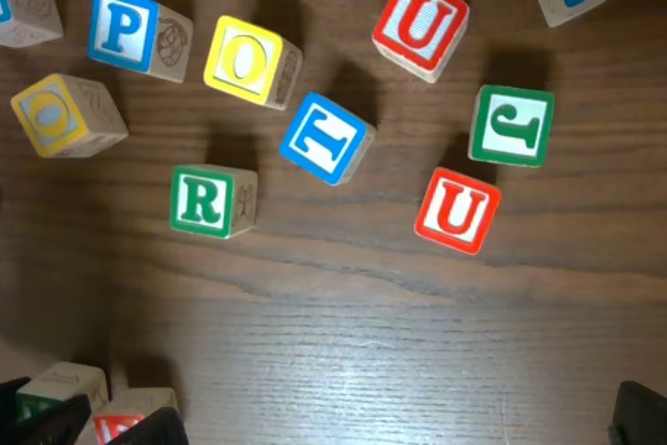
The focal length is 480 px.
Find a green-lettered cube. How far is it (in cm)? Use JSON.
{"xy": [514, 110], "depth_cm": 19.3}
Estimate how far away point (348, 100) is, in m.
0.229
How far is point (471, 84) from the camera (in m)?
0.221
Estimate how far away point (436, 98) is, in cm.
22.5
